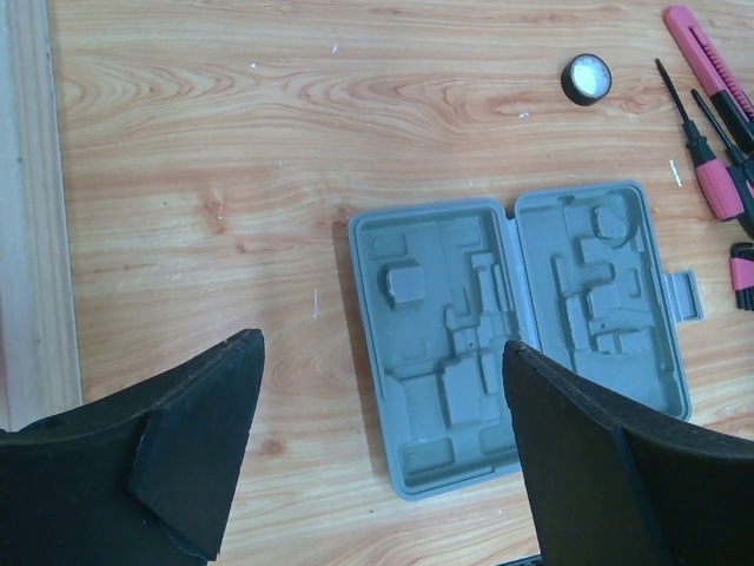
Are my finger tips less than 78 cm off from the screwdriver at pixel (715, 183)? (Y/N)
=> Y
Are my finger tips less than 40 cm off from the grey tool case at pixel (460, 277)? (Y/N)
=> Y
